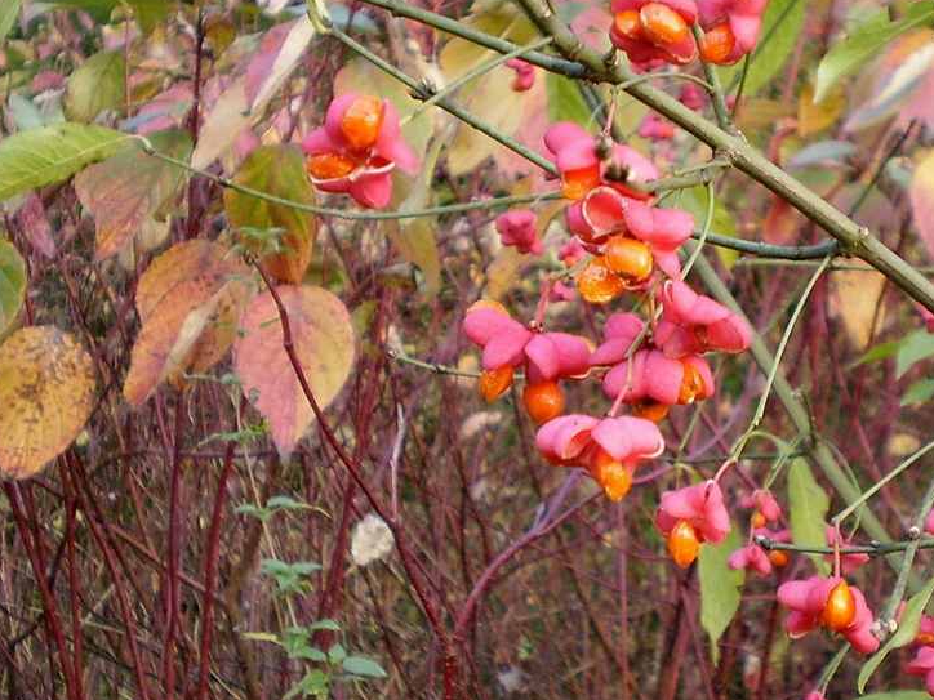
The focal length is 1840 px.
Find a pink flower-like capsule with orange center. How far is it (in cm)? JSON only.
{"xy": [521, 350], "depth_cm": 22.0}
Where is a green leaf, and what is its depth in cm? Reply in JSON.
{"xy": [889, 31], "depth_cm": 25.7}
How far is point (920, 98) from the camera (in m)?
0.345
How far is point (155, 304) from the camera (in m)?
0.269
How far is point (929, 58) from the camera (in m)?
0.348
